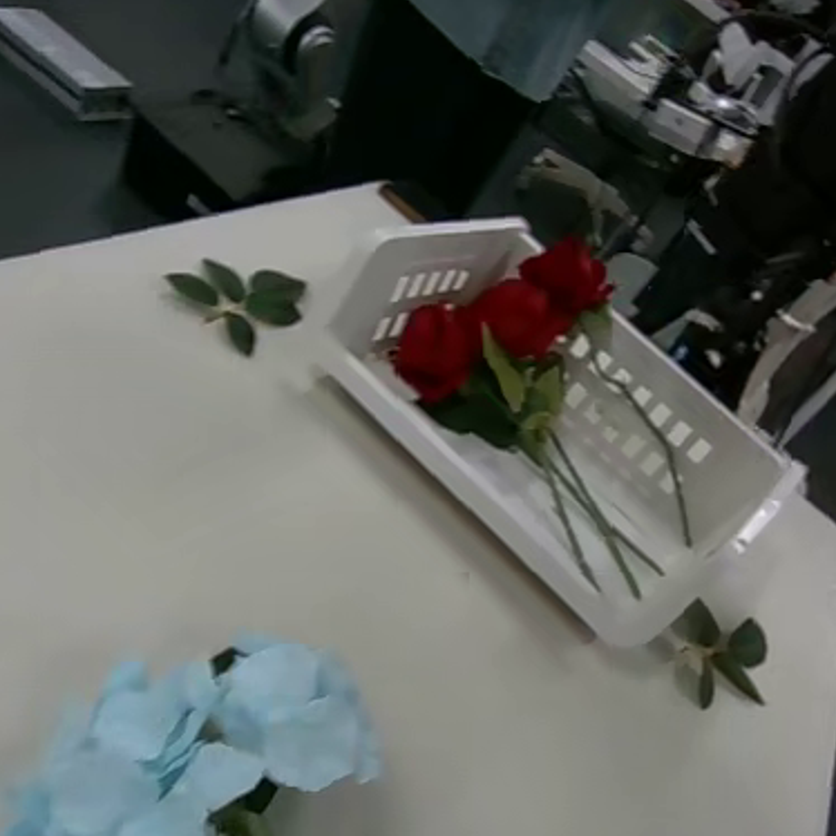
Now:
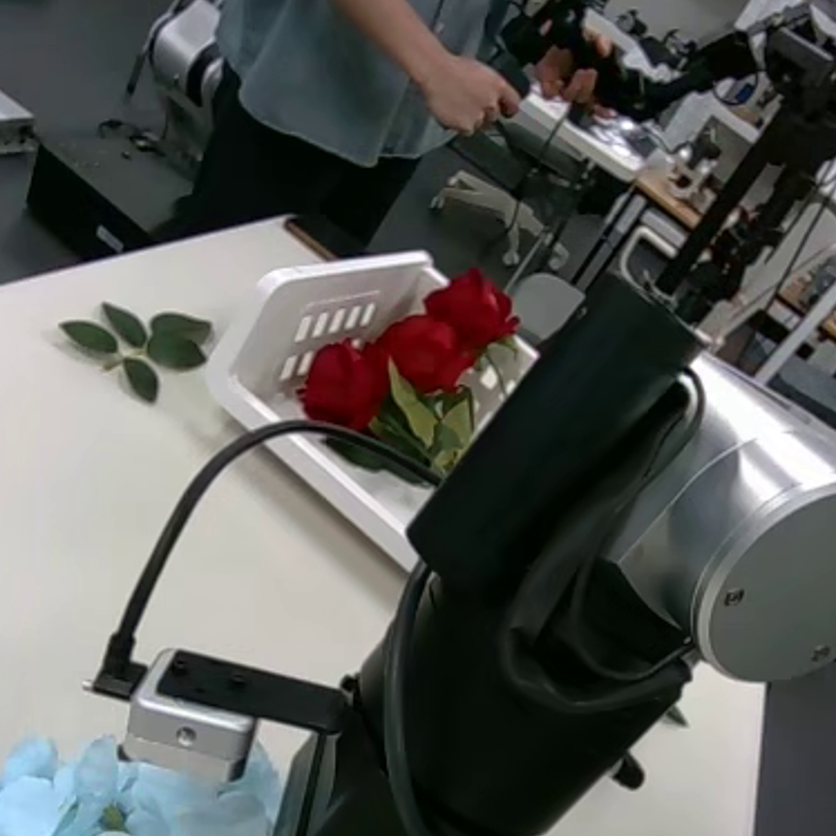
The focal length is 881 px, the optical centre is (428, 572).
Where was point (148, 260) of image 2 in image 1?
[247, 218]
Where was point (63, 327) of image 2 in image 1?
[167, 278]
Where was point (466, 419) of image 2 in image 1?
[556, 385]
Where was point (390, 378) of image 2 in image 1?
[482, 341]
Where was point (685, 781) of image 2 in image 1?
[760, 759]
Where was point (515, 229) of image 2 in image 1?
[598, 211]
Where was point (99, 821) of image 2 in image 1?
[200, 733]
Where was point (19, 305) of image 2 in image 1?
[125, 256]
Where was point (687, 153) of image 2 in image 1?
hidden
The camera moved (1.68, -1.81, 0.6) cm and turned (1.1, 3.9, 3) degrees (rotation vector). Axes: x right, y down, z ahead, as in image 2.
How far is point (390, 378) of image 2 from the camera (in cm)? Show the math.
Same point in image 1: (482, 341)
Lens distortion: small
Without the rotation = (482, 341) rotated by (-1.1, -3.9, -3) degrees = (410, 358)
Disparity in x = 410 - 390 = 20 px
Pixels from centre = 410 - 428 = -18 px
Depth = (focal length * move right - pixels from centre * move ahead) / disparity = (881 * 1.68 - (-18) * 0.6) / 20 = (1480.08 - (-10.8)) / 20 = 1490.88 / 20 = 74.5 cm
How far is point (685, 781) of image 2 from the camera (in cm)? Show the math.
Same point in image 1: (760, 759)
Lens distortion: small
Without the rotation = (760, 759) rotated by (-1.1, -3.9, -3) degrees = (704, 756)
Disparity in y = 756 - 781 = -25 px
Pixels from centre = 756 - 572 = 184 px
Depth = (focal length * move down - pixels from centre * move ahead) / disparity = (881 * (-1.81) - 184 * 0.6) / (-25) = (-1594.61 - 110.4) / (-25) = -1705.01 / (-25) = 68.2 cm
